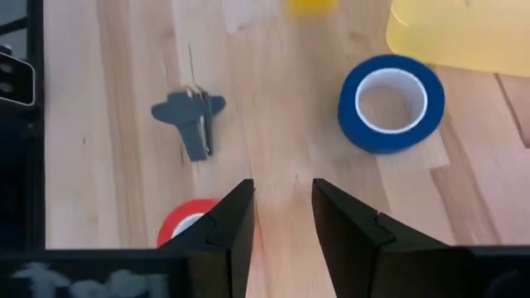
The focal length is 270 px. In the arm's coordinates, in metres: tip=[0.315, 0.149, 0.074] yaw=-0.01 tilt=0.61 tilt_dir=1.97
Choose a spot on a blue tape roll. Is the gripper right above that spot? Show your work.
Blue tape roll: at (390, 103)
Spot straight below the gripper: (311, 197)
Gap right in the image ≈ 0.057 m
Gap up in the image ≈ 0.065 m
Image right, in the arm's axes = (cos(yaw), sin(yaw)) = (cos(-0.01), sin(-0.01)) = (1.000, -0.010)
Image up, in the arm's axes = (-sin(yaw), cos(yaw)) = (0.010, 1.000)
Move = gap right × image right + gap up × image up = 0.057 × (1.000, -0.010) + 0.065 × (0.010, 1.000) = (0.058, 0.064) m
Goal = tip + move = (0.315, 0.149) + (0.058, 0.064) = (0.373, 0.213) m
Length of the move = √(0.058² + 0.064²) = 0.086 m
Lined up (within 0.02 m)? 0.086 ≥ 0.02, so no
